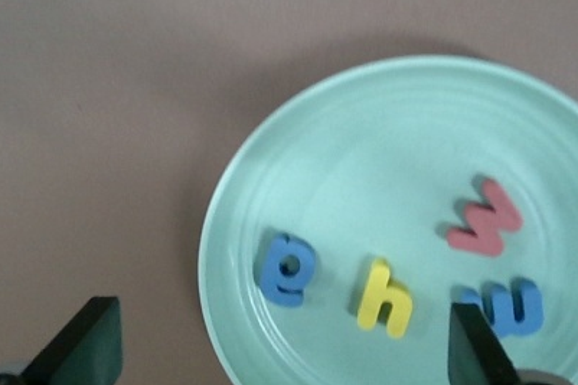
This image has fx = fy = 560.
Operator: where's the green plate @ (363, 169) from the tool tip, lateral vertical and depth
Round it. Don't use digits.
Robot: Three centimetres to the right / three centimetres up / ten centimetres forward.
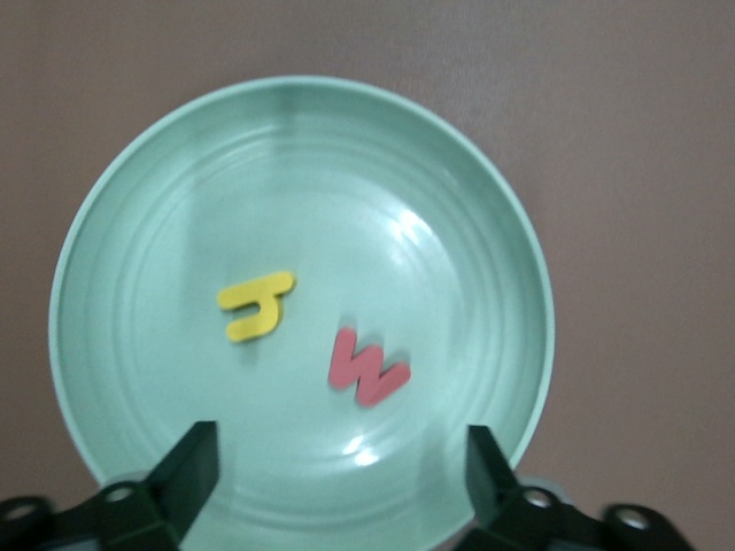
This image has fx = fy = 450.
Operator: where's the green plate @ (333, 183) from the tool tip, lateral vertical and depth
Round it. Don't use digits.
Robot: One centimetre to the left / ten centimetres up / four centimetres forward.
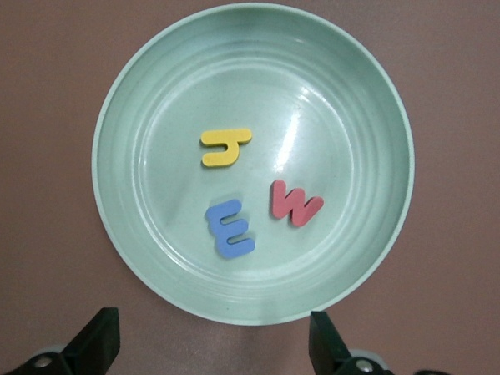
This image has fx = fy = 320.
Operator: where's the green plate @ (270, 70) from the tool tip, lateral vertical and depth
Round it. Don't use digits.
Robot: Three centimetres to the right / fifteen centimetres up / seven centimetres forward.
